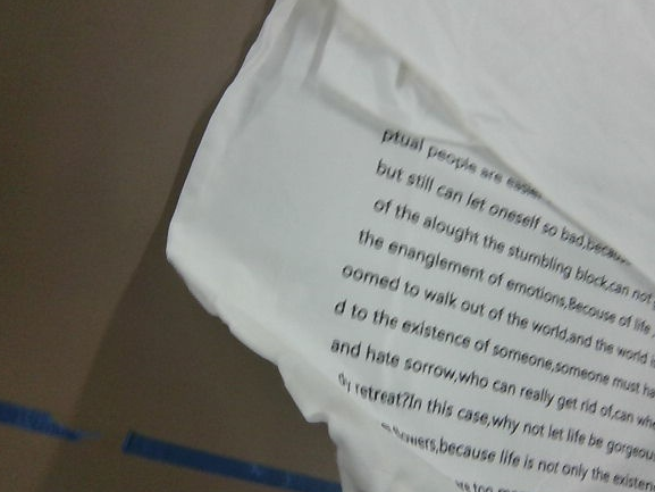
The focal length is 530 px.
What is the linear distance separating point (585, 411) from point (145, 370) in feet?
0.926

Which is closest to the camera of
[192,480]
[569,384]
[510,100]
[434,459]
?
[192,480]

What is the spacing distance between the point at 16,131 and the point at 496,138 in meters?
0.293

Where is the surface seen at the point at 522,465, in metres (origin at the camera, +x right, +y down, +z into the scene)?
(0.124, 0.140, 0.333)

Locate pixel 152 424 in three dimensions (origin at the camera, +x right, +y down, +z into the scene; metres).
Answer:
(-0.096, 0.098, 0.292)

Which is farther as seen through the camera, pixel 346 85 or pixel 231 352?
pixel 346 85

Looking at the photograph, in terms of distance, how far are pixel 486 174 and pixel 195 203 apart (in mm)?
190

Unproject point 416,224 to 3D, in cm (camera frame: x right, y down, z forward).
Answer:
(5.6, -1.4, 33.5)

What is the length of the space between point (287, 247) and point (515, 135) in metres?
0.182

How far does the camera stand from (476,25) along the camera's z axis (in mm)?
373

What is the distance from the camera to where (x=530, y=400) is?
33.9cm

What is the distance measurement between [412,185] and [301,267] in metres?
0.090

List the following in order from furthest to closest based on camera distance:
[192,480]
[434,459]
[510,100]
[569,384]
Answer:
[510,100]
[569,384]
[434,459]
[192,480]

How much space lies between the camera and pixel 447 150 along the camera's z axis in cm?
34.9

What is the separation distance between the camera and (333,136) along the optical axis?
331mm

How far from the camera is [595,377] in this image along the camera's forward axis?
0.355 meters

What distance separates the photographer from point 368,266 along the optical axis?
325mm

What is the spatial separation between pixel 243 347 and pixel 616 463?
266mm

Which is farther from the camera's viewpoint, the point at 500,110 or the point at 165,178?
the point at 500,110

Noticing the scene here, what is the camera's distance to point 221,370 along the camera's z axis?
1.000ft

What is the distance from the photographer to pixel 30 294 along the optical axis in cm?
27.9

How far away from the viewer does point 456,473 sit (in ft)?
1.058

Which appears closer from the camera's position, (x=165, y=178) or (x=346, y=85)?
(x=165, y=178)
